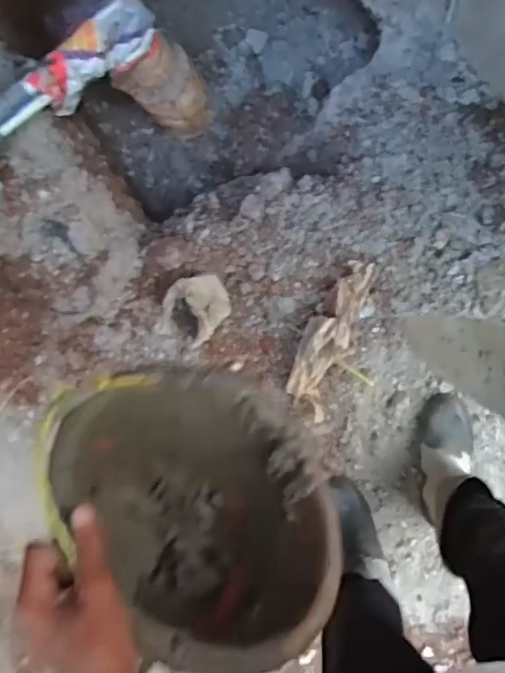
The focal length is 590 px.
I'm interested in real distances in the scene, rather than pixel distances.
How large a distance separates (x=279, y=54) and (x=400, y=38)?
15.14 inches

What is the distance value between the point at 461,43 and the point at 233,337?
0.754 meters

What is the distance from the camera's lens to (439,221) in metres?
1.200

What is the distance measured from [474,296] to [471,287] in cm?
1.9

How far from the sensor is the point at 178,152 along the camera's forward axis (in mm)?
1613

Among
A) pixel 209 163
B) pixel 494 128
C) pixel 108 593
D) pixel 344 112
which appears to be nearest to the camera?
pixel 108 593

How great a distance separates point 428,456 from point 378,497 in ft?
0.448

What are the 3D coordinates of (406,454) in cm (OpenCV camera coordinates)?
(31.5, 24.3, 121.4)

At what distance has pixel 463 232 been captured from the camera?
1.188 meters

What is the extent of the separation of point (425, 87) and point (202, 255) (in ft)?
1.896

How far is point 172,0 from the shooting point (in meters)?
1.631

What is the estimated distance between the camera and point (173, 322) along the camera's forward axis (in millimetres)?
1275

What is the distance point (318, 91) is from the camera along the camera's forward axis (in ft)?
5.011

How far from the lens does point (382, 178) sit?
122.2 cm

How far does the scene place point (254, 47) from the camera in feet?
5.254

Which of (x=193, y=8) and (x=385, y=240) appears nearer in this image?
(x=385, y=240)

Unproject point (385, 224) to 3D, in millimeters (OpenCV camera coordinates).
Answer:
(274, -231, 1225)

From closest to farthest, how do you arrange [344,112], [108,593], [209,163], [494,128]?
[108,593], [494,128], [344,112], [209,163]

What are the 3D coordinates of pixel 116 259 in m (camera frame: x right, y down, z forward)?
(-0.304, -0.171, 1.328)

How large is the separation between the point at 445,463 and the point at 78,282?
2.832 ft

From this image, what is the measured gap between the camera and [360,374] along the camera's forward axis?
4.047 feet

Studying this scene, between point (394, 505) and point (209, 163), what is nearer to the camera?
point (394, 505)

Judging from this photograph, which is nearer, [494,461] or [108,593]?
[108,593]
